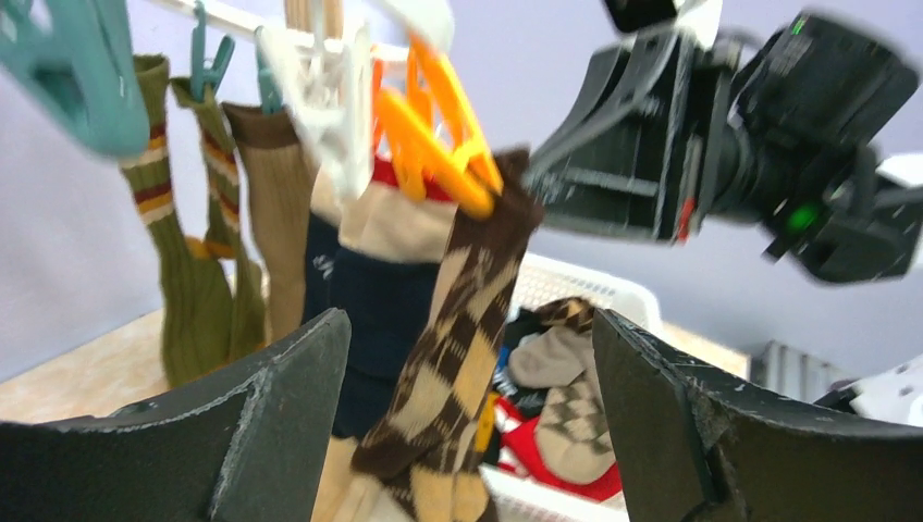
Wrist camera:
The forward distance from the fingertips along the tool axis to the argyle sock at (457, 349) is 2.6 cm.
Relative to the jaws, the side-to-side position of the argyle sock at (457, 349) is 0.5 cm to the left.
